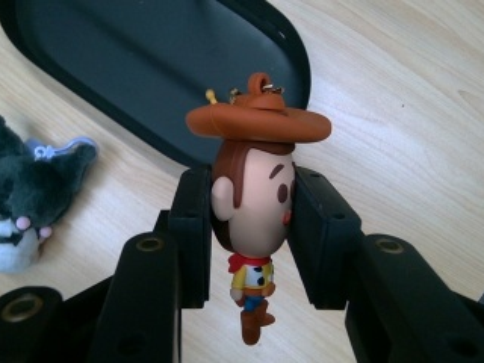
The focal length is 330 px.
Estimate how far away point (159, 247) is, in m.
0.072
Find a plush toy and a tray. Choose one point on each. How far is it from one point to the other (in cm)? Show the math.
Plush toy: pixel (24, 198), depth ~ 26.2 cm
Tray: pixel (153, 68), depth ~ 30.2 cm
Gap in the image plane ~ 15.1 cm
Depth gap = 30.2 - 26.2 = 4.0 cm
Total distance = sqrt(gap in the image plane**2 + depth gap**2) = sqrt(15.1**2 + 4.0**2) = 15.6 cm
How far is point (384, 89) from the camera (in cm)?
29.9
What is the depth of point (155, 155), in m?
0.305
